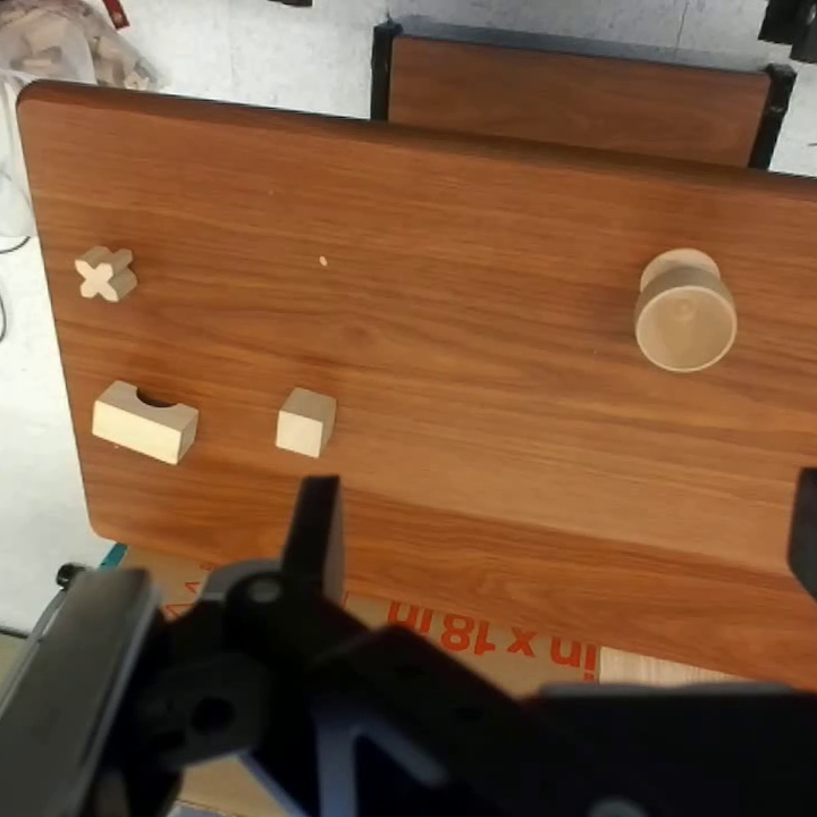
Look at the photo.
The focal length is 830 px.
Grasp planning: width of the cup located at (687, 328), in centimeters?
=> ~4.6 cm
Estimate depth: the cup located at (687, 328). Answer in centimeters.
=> ~40.4 cm
